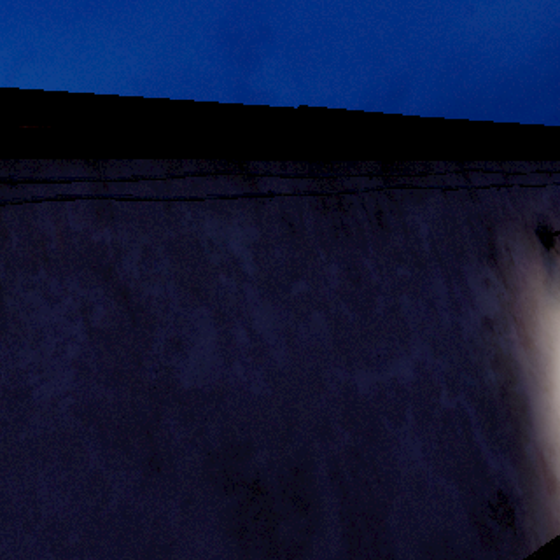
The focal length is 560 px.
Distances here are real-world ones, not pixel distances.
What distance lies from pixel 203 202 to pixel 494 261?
6.92ft

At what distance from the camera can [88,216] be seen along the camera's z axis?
2179 mm

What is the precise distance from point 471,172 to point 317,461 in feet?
7.72

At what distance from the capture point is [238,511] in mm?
2225

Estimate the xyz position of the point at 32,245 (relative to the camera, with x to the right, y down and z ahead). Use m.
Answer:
(-0.94, -0.13, 2.01)

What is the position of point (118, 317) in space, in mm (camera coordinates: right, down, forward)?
(-641, 146, 2139)

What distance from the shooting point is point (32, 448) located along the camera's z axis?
71.9 inches

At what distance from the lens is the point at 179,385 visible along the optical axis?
2.22 m

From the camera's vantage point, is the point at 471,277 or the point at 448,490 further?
the point at 471,277

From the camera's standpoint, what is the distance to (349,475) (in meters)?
2.60

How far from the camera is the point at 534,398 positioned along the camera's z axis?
359cm

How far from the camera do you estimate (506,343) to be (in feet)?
11.8

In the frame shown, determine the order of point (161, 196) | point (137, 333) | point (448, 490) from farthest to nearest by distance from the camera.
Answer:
1. point (448, 490)
2. point (161, 196)
3. point (137, 333)

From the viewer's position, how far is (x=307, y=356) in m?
2.65

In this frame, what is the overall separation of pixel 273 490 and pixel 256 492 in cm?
9

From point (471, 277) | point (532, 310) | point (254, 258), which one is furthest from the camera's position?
point (532, 310)

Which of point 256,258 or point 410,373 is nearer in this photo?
point 256,258

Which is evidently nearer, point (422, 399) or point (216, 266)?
point (216, 266)

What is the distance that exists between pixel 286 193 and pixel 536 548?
2.29 meters

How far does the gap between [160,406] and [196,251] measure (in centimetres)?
69

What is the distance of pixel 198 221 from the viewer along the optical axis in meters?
2.50

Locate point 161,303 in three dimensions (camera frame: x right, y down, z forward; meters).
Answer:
(-0.50, 0.09, 2.27)

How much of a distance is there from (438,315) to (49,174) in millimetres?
2221
